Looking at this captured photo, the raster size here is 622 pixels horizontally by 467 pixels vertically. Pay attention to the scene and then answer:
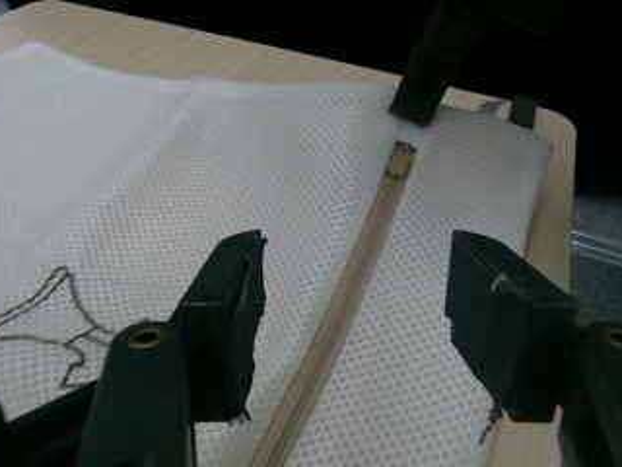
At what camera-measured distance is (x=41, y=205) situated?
0.870ft

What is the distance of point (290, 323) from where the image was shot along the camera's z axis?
0.686ft

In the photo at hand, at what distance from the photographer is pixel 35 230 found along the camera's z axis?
25.0cm

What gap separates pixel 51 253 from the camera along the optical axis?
23.6cm

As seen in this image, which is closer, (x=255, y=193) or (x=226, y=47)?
(x=255, y=193)

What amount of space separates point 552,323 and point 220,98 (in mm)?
288

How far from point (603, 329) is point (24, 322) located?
22.9 centimetres

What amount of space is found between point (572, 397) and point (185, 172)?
0.833ft

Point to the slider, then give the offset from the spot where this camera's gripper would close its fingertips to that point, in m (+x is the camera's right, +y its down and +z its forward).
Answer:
(401, 158), offset (0.040, -0.051, 0.132)

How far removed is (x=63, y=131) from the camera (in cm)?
31.9

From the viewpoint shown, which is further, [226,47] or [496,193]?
[226,47]

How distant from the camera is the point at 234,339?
2.87 inches

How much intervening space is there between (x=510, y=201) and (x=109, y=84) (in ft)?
1.09

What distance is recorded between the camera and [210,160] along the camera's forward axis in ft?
0.93

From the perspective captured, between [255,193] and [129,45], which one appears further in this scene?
[129,45]

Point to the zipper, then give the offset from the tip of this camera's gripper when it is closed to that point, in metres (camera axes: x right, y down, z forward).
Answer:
(339, 322), offset (0.001, 0.036, 0.094)

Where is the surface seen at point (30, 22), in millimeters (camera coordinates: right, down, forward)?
(-296, -223, 451)

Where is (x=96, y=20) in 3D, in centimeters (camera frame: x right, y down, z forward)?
(-23.1, -23.0, 45.9)

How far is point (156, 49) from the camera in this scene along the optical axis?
1.371 feet
